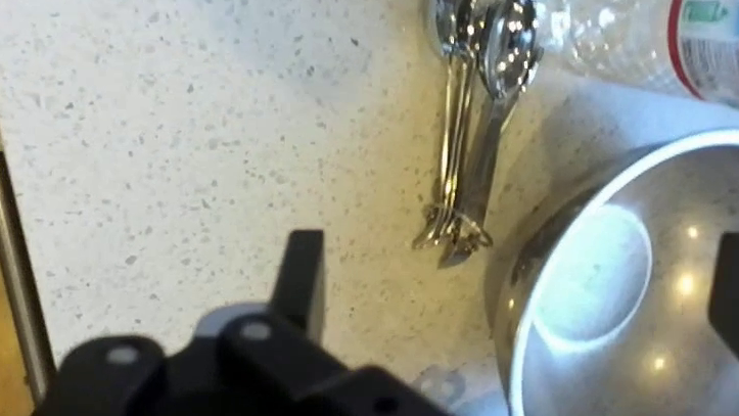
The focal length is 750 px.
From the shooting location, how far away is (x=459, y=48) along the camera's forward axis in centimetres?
33.9

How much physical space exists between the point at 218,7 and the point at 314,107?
5.9 centimetres

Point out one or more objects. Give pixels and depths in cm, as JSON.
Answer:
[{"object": "bowl", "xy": [680, 267], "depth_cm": 42.7}]

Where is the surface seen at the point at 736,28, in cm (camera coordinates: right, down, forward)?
(12.0, -5.9, 24.1)

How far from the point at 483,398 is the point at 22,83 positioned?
11.01 inches

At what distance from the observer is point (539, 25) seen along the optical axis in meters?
0.345

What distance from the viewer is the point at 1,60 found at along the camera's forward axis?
0.918 ft

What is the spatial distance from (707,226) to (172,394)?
37.4 centimetres

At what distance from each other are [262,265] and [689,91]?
0.195 meters

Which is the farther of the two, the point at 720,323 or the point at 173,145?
the point at 173,145

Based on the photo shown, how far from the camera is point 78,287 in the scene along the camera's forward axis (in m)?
0.317

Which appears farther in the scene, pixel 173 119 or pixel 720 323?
pixel 173 119

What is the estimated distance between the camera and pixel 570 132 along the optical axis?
384 millimetres

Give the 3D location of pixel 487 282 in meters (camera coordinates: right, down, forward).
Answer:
(0.061, 0.039, 0.394)

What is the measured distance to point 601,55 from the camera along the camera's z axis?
312mm

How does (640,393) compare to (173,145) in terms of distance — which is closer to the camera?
(173,145)

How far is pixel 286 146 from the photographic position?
1.086ft

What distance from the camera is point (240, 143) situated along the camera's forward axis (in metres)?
0.323
